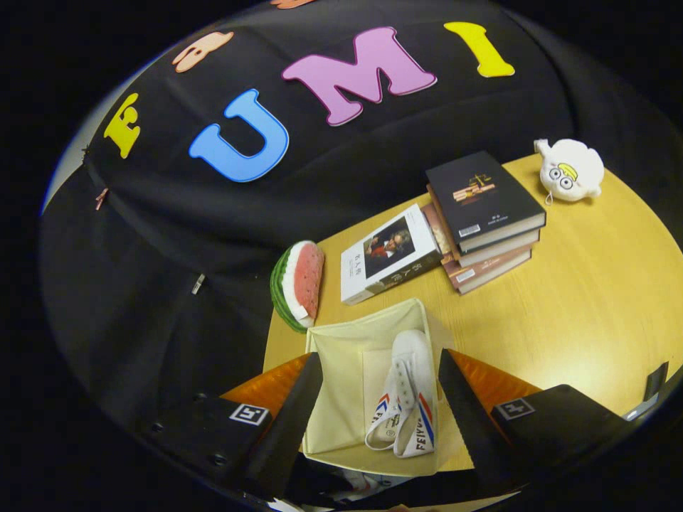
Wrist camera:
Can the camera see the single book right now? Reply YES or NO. YES
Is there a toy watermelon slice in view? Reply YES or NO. YES
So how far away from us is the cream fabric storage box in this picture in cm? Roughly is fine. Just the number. 34
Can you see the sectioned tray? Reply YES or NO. NO
